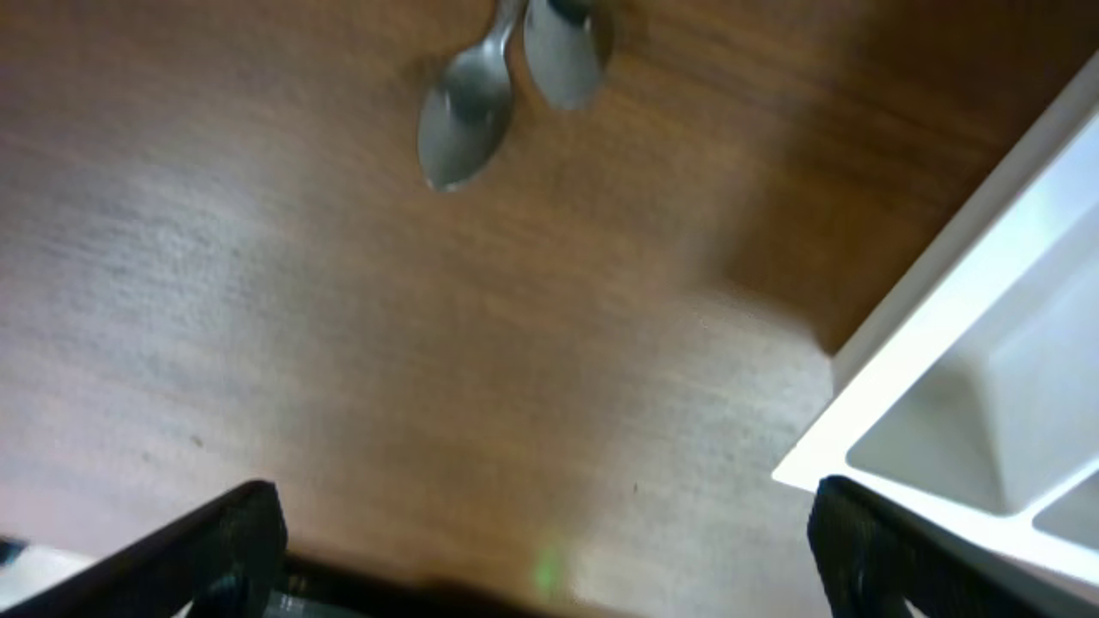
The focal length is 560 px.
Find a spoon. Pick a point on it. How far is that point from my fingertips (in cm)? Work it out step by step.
Where the fingertips would meet: at (545, 507), depth ≈ 9.5 cm
Spoon: at (467, 105), depth ≈ 17.2 cm
Forward = object depth - fingertip depth = 17.2 - 9.5 = 7.7 cm
Right of the fingertips ≈ -2.5 cm
Down from the fingertips ≈ -9.7 cm
Distance = √(forward² + right² + down²) = √(7.7² + (-2.5)² + (-9.7)²) = 12.6 cm
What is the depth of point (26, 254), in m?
0.23
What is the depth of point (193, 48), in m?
0.18
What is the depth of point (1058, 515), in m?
0.20
